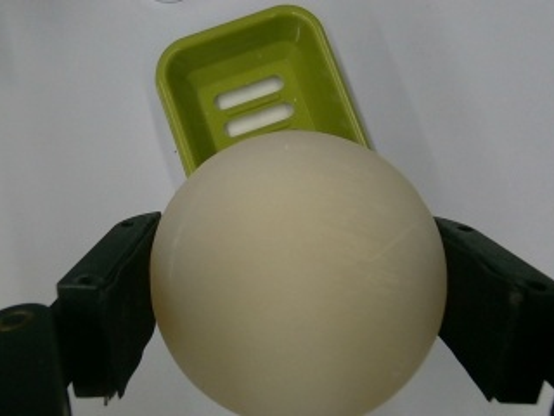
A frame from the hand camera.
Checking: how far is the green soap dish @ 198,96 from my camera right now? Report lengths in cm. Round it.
Its depth is about 22 centimetres.
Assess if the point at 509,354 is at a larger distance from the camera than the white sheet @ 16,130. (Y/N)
N
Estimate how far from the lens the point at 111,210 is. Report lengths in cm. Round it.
Approximately 22 centimetres.
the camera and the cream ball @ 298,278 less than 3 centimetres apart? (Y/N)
N
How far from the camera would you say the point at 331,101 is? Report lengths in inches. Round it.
The depth is 8 inches.
